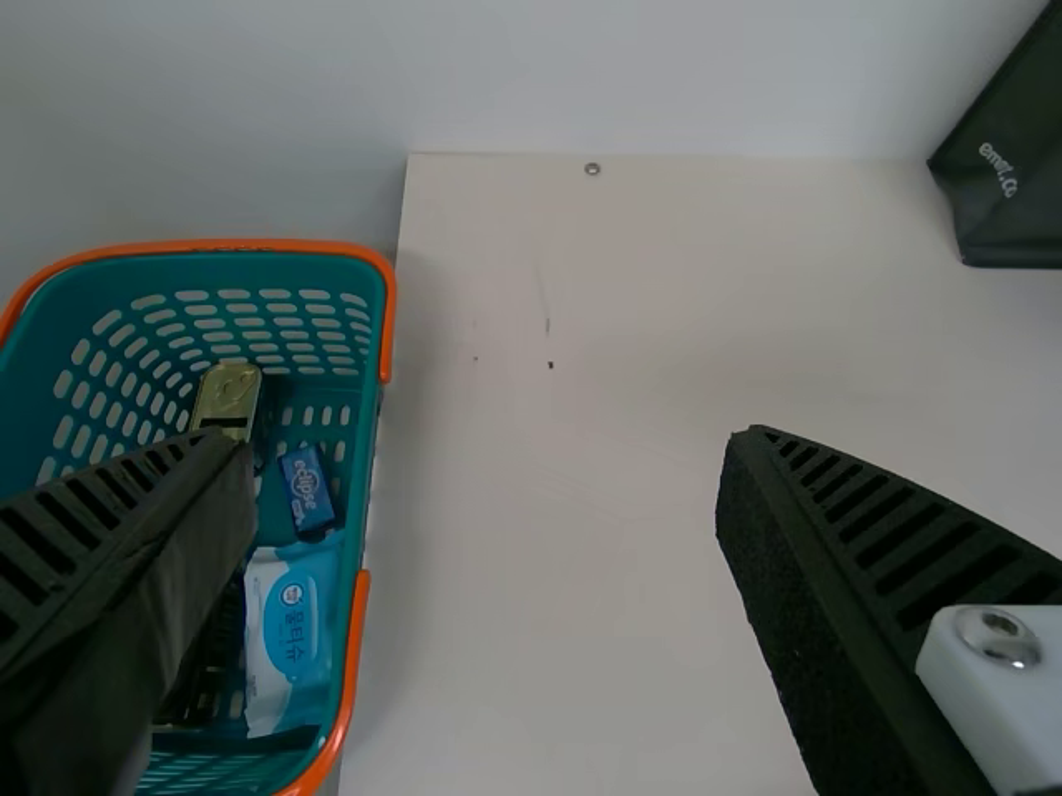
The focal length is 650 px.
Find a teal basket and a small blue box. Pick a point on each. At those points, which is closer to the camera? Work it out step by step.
Teal basket: pixel (116, 330), depth ≈ 51.8 cm
Small blue box: pixel (304, 476), depth ≈ 57.5 cm
Comparison: 51.8 < 57.5
Closer to the camera: teal basket
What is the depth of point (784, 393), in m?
0.491
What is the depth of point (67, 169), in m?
0.594
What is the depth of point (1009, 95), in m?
0.508
